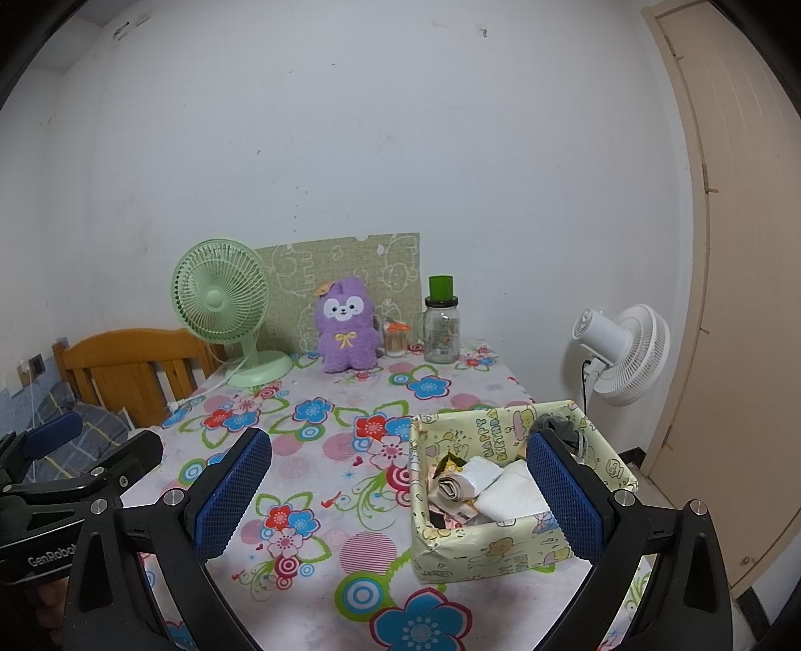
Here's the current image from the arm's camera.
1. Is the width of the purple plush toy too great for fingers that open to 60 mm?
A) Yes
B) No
A
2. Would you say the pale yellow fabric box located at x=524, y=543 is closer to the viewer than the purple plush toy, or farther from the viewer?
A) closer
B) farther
A
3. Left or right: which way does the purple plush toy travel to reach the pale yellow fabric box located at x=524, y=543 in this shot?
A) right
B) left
A
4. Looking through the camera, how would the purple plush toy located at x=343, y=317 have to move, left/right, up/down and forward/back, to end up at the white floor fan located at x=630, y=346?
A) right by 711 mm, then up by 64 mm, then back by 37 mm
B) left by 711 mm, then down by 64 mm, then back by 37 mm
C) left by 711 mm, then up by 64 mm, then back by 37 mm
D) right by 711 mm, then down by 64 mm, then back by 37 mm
D
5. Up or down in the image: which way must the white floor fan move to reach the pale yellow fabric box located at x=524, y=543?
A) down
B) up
A
